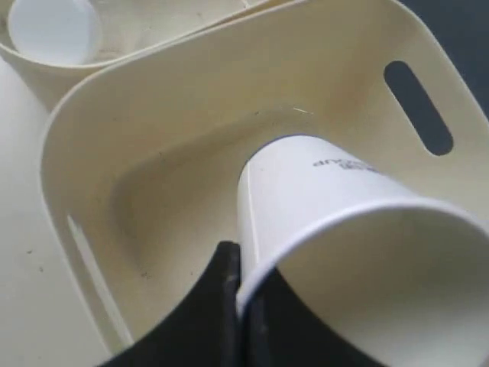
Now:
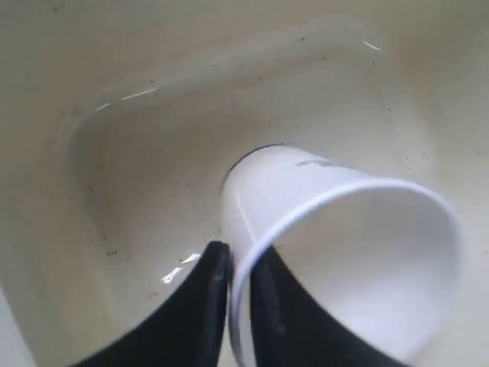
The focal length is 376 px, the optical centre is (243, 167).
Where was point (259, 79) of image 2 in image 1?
[237, 141]
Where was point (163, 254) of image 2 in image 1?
[183, 272]
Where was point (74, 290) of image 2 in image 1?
[121, 304]
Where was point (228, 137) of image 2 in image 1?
[220, 183]
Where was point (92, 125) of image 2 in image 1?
[125, 185]
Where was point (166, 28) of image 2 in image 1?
[170, 116]
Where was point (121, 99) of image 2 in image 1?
[144, 165]
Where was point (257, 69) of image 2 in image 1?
[235, 135]
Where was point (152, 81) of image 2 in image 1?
[164, 151]
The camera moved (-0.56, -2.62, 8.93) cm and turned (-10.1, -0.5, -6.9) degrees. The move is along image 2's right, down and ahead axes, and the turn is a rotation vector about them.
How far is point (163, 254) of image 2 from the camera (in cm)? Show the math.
In image 1: (183, 272)
Lens distortion: small
With the camera's turn undone = (183, 272) rotated by (10.1, 0.5, 6.9) degrees = (180, 196)
Shift in y = 196 - 254 = -58 px
Pixels from centre = 196 - 167 = 29 px
Depth = (focal length * move down - pixels from centre * move ahead) / shift = (376 * (-2.62) - 29 * 8.93) / (-58) = (-985.12 - 258.97) / (-58) = -1244.09 / (-58) = 21.4 cm
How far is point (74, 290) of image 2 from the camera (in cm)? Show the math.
In image 1: (121, 304)
Lens distortion: small
With the camera's turn undone = (121, 304) rotated by (10.1, 0.5, 6.9) degrees = (119, 218)
Shift in y = 218 - 290 = -72 px
Pixels from centre = 218 - 167 = 51 px
Depth = (focal length * move down - pixels from centre * move ahead) / shift = (376 * (-2.62) - 51 * 8.93) / (-72) = (-985.12 - 455.43) / (-72) = -1440.55 / (-72) = 20.0 cm
